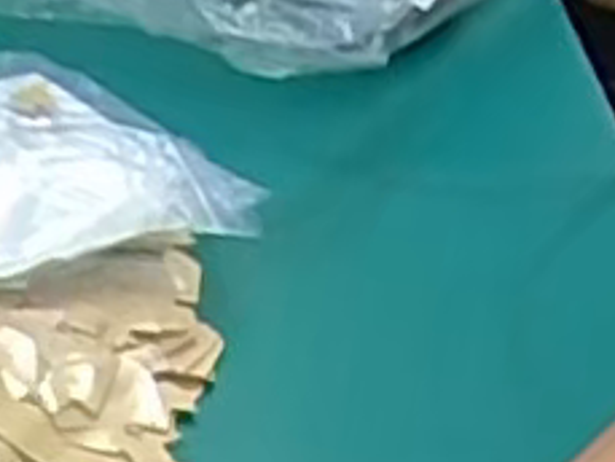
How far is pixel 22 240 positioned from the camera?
0.43 meters

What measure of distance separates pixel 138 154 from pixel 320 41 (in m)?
0.09

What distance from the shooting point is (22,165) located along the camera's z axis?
0.45m

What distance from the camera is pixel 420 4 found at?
1.907 feet

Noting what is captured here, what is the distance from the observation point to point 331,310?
18.85 inches

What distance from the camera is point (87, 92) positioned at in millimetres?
531

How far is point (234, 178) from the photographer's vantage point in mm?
498

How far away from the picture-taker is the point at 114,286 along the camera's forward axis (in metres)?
0.45

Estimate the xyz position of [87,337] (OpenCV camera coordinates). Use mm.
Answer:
(-62, 30, 432)

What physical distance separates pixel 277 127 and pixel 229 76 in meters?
0.03

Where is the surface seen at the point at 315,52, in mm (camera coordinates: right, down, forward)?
(3, -62, 541)

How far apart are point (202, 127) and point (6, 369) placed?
0.474ft

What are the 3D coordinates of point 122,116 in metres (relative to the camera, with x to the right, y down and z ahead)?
(-0.061, -0.038, 0.514)

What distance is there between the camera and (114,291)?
448mm

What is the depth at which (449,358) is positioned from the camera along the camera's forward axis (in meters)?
0.48
